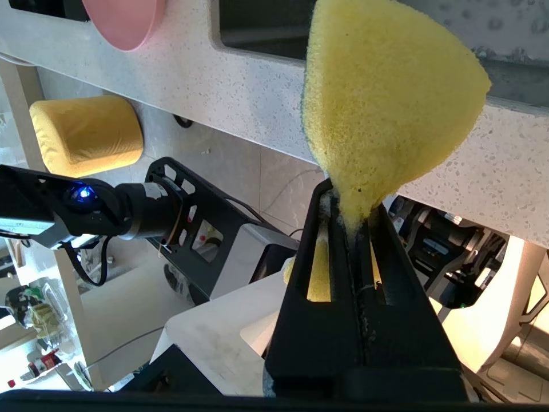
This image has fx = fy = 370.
Prompt: Which has the lower depth value, point (x=452, y=293) or point (x=231, y=257)?
Response: point (x=231, y=257)

Prompt: Does point (x=172, y=351) or point (x=198, y=246) sit farther from the camera?
Response: point (x=198, y=246)

Prompt: Next: point (x=73, y=363) or point (x=175, y=356), which is closer to the camera?
Response: point (x=175, y=356)

Prompt: What's the camera depth reading for point (x=277, y=24) (inches)?
Response: approximately 19.9 in

Prompt: What's the 3D distance point (x=73, y=363) to point (x=277, y=24) (inches)?
Response: approximately 63.4 in

Prompt: How far is point (x=231, y=257) from point (x=172, y=351) (inches)?
Response: approximately 10.7 in

